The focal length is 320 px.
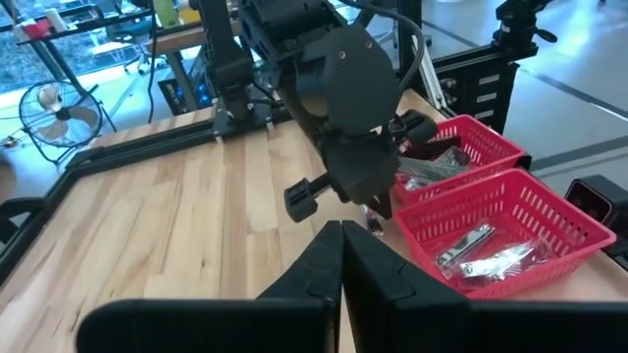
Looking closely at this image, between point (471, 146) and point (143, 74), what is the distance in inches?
177.82

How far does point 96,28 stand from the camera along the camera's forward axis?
3.703m

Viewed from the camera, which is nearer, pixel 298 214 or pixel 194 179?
pixel 298 214

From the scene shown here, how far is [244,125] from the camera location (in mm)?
646

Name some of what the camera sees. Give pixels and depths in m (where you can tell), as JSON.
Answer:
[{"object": "standing fan", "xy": [74, 122], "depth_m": 2.817}, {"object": "workbench", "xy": [168, 40], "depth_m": 1.730}, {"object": "bright window", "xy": [61, 46]}]

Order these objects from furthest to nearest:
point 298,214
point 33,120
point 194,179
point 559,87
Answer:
point 33,120 > point 559,87 > point 194,179 > point 298,214

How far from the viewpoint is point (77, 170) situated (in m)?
0.654

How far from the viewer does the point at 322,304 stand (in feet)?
0.114

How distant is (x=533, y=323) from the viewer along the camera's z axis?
0.035 metres

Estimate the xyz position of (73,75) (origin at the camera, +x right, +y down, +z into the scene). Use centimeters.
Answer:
(-297.9, -128.6, 385.0)

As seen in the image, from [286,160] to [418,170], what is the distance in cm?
23.4

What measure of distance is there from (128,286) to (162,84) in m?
2.405

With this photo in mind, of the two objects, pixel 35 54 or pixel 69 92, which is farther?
pixel 35 54

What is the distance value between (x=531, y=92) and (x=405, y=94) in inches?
78.07

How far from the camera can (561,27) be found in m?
2.853

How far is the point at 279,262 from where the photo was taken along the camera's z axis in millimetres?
385

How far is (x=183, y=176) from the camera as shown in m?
0.581

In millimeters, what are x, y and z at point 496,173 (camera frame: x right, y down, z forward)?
(203, -8, 357)
